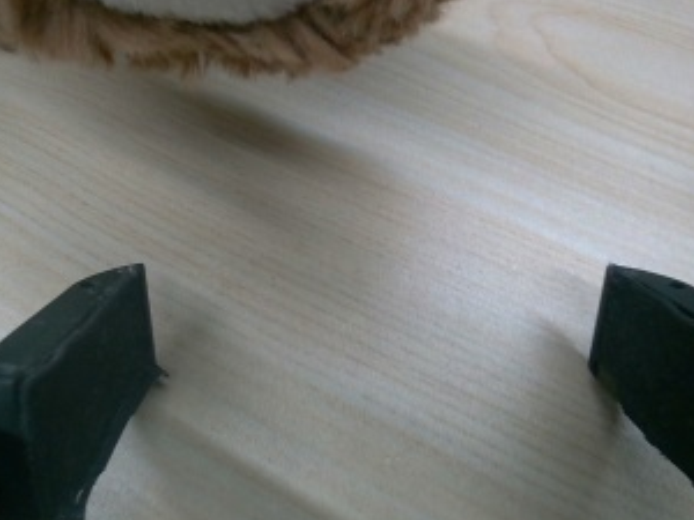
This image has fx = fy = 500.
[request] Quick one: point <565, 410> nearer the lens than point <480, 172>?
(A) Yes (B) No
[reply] A
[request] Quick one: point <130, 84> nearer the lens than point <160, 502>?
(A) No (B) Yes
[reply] A
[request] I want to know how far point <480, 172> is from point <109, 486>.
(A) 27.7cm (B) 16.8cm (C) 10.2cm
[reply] C
